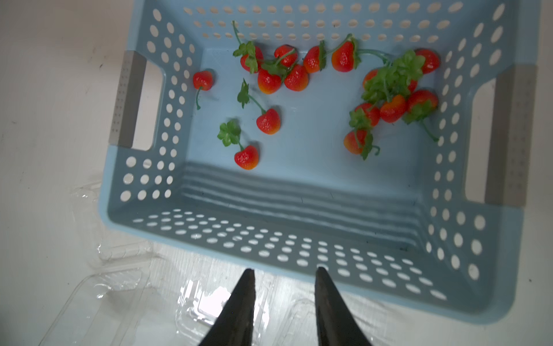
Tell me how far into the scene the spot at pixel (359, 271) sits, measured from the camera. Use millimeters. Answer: 146 millimeters
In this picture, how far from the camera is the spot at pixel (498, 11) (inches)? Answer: 5 inches
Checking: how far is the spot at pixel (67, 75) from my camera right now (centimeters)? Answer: 30 centimeters
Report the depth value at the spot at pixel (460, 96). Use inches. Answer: 6 inches
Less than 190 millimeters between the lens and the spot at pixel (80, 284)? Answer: no
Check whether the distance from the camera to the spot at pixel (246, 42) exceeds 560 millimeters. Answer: no
